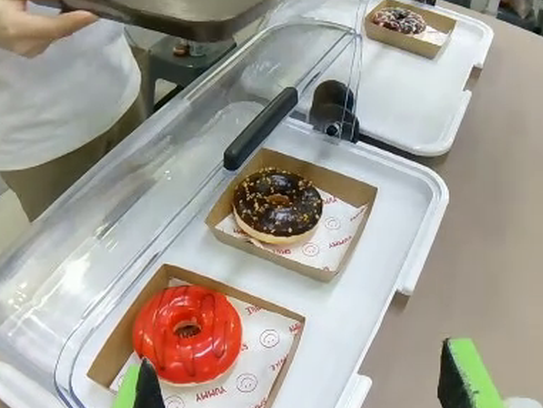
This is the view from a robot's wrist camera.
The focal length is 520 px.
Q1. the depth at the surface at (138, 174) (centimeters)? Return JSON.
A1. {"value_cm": 32.6}

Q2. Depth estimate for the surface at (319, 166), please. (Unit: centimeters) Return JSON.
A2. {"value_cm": 56.5}

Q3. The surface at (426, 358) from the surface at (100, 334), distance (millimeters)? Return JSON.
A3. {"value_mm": 298}

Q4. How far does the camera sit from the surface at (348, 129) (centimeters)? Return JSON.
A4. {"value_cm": 59.0}

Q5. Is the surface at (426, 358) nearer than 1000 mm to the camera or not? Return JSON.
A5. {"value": true}

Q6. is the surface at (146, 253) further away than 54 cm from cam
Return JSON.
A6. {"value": false}

